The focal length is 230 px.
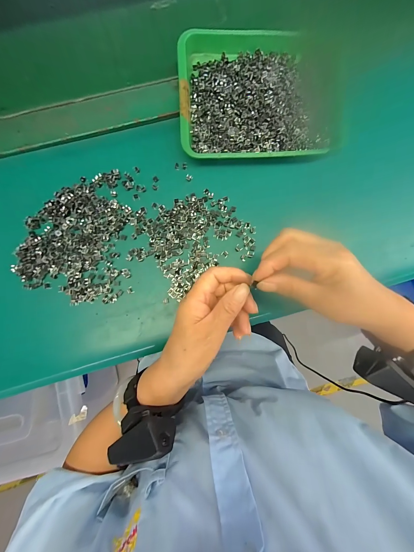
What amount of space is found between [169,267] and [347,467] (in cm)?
25.5

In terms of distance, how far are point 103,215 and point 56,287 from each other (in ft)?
0.35

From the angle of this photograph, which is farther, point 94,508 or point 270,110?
point 270,110

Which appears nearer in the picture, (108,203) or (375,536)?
(375,536)

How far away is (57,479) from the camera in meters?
0.24

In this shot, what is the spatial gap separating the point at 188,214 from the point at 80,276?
0.16 metres

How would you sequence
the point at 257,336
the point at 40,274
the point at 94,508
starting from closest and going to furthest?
the point at 94,508, the point at 40,274, the point at 257,336

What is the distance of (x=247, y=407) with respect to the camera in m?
0.27

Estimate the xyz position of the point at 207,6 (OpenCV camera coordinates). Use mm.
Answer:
(1, -409, 342)

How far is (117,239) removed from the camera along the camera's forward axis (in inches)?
11.47

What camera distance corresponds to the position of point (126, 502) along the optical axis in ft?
0.75

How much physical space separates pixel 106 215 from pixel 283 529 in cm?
33.8

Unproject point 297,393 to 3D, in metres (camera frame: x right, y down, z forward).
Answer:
(0.114, 0.149, 0.284)

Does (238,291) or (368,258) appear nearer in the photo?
(238,291)

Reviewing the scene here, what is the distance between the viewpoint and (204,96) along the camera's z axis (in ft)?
0.98

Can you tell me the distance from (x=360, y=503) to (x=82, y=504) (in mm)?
246

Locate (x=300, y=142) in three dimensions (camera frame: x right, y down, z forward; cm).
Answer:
(12.5, -17.9, 30.0)

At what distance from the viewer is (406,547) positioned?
0.14 metres

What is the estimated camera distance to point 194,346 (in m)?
0.21

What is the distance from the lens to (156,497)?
0.633ft

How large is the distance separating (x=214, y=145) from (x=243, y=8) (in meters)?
0.25

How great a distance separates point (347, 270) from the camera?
0.595 ft

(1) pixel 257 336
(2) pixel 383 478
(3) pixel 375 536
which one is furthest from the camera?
(1) pixel 257 336
